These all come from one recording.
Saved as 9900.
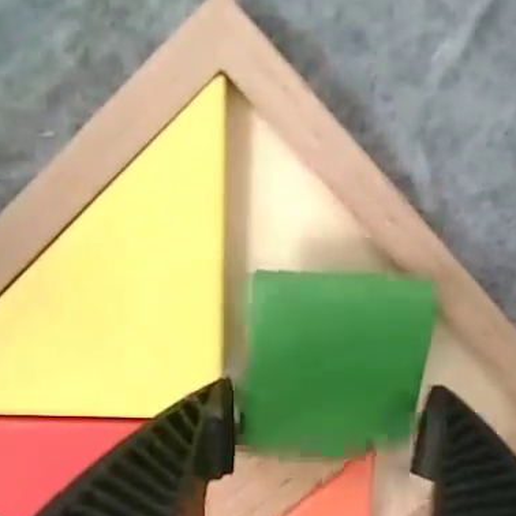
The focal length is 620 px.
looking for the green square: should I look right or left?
Right.
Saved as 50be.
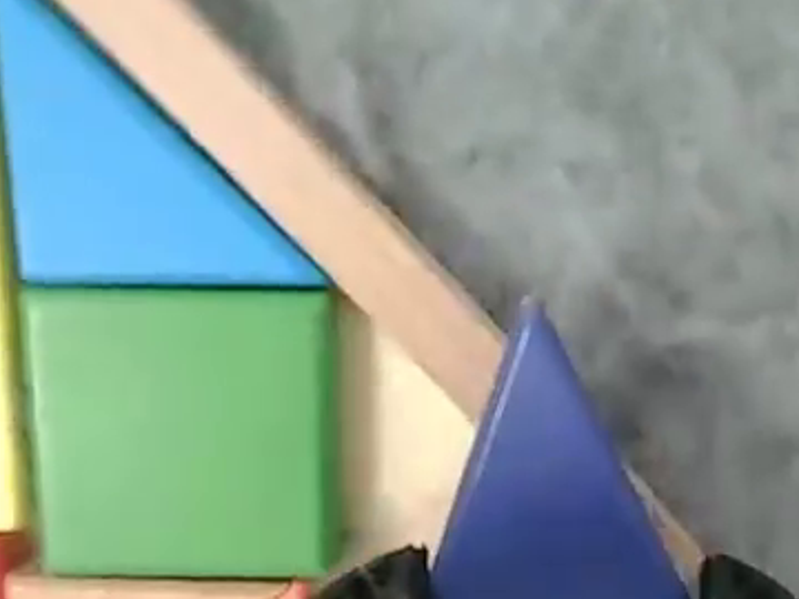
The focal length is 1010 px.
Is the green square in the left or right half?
Left.
